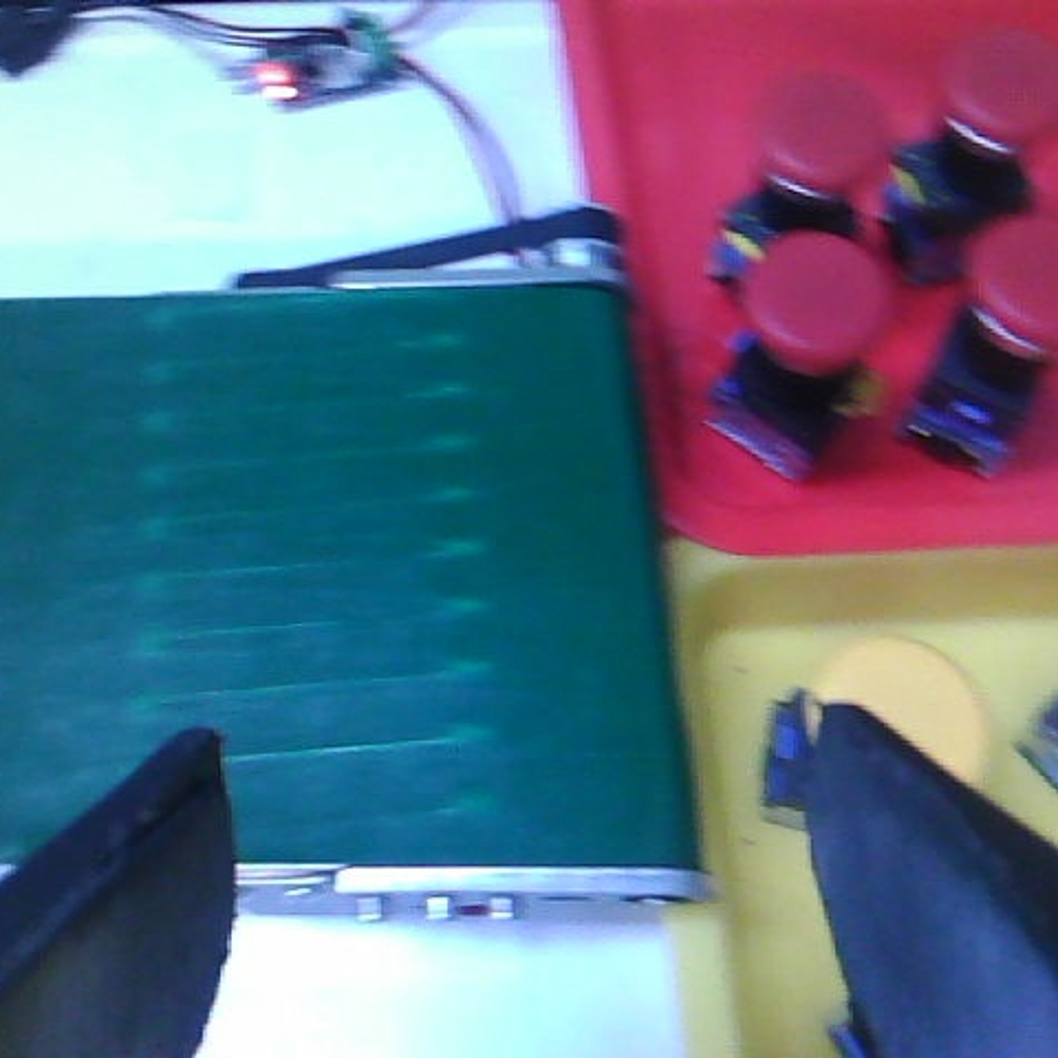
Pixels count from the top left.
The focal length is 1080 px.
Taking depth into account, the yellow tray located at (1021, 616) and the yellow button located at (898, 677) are 0.107 metres apart.
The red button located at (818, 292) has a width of 0.035 metres.
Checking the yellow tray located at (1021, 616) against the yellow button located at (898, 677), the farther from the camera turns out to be the yellow tray.
